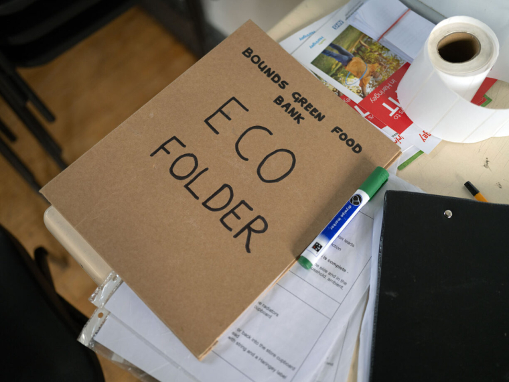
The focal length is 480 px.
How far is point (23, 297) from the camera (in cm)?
59.3
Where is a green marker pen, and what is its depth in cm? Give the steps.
Location: (343, 218)
Edge pixels: (301, 265), (386, 169)
Apparent size = √((386 - 301)² + (265 - 169)²) = 128 px
Actual size ≈ 13.3 cm
Depth = focal length × actual size / apparent size = 480 × 13.3 / 128 = 49.9 cm
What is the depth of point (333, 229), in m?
0.501
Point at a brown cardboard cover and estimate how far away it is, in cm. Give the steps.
Location: (253, 171)
Edge pixels: (114, 268), (333, 94)
Apparent size = √((333 - 114)² + (268 - 94)²) = 280 px
Actual size ≈ 29.8 cm
Depth = focal length × actual size / apparent size = 480 × 29.8 / 280 = 51.1 cm
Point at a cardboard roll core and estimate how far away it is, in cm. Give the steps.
Location: (459, 47)
Edge pixels: (437, 49), (480, 45)
Apparent size = √((480 - 437)² + (49 - 45)²) = 43 px
Actual size ≈ 4.8 cm
Depth = focal length × actual size / apparent size = 480 × 4.8 / 43 = 53.6 cm
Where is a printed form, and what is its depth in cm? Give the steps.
Location: (268, 321)
Edge pixels: (129, 361), (366, 287)
Apparent size = √((366 - 129)² + (361 - 287)²) = 248 px
Actual size ≈ 25.2 cm
Depth = focal length × actual size / apparent size = 480 × 25.2 / 248 = 48.8 cm
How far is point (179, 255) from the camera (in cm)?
48.8
